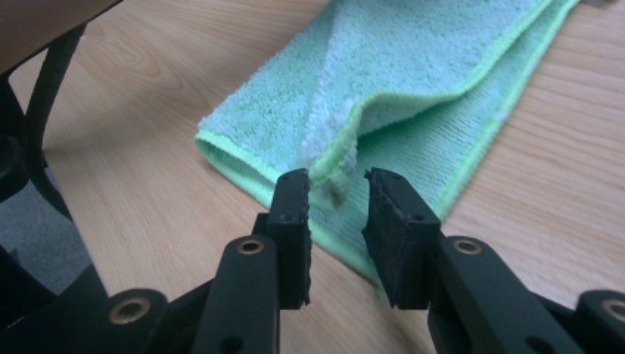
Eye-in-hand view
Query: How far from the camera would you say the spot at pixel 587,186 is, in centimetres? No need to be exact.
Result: 11 cm
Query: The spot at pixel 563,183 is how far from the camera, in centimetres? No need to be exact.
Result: 11 cm
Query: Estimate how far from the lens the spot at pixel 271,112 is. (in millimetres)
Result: 160 mm
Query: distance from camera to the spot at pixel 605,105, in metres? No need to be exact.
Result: 0.13 m
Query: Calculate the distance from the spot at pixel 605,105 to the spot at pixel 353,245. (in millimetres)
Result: 115 mm
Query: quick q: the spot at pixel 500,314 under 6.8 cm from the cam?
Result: Yes
